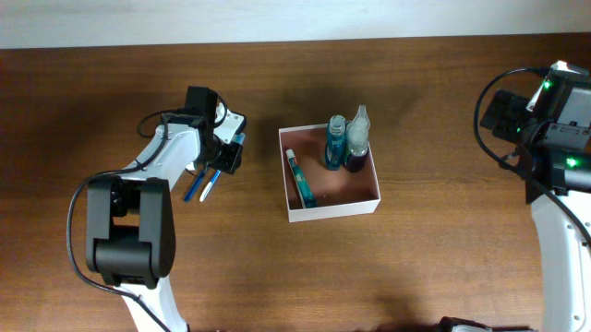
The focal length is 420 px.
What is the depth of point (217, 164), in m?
0.863
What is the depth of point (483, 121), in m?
0.683
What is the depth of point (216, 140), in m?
0.815
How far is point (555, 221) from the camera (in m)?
0.457
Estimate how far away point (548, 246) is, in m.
0.465
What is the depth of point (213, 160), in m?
0.831
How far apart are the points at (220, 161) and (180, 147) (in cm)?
23.9
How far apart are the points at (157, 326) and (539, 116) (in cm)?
59.0
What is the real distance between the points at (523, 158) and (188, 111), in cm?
53.8
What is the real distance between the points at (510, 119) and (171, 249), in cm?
52.8
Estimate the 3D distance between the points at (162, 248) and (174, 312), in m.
0.192
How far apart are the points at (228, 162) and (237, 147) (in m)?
0.037
